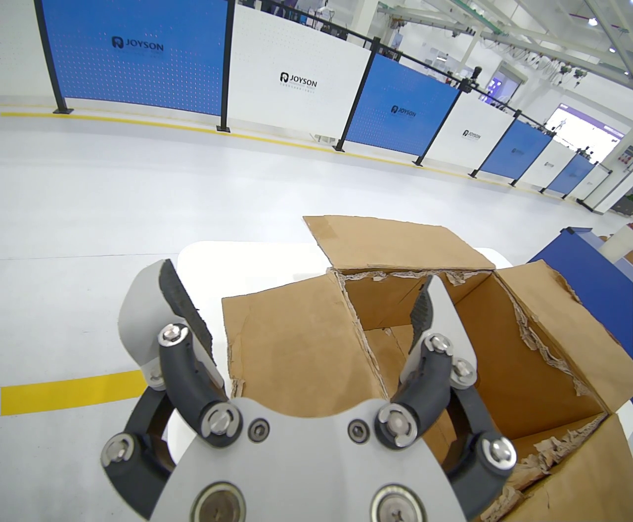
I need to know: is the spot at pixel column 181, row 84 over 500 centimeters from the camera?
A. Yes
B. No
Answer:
B
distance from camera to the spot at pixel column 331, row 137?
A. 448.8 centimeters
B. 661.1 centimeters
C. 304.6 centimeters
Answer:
C
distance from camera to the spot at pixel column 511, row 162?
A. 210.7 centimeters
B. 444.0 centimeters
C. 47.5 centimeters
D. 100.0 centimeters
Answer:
B
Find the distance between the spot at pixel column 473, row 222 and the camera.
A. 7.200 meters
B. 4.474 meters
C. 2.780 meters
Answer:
C
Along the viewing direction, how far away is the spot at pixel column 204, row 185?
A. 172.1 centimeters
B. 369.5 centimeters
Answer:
A
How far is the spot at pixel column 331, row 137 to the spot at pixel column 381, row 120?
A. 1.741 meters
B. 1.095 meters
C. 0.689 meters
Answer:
C
